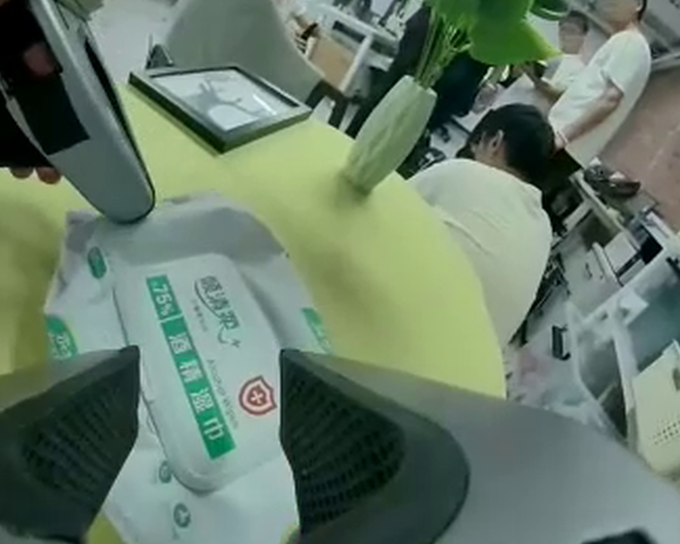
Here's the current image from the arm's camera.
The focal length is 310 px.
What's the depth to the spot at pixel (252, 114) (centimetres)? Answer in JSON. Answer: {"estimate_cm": 32.3}
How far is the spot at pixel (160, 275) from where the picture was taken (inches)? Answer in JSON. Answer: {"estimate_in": 5.1}
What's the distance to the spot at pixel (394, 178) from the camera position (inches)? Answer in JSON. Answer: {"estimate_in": 17.0}
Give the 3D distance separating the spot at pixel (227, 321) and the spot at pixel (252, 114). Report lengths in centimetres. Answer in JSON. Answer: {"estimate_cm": 27.8}
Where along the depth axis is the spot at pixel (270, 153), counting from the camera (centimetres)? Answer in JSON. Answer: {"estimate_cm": 30.4}
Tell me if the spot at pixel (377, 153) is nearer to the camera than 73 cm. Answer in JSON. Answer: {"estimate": true}
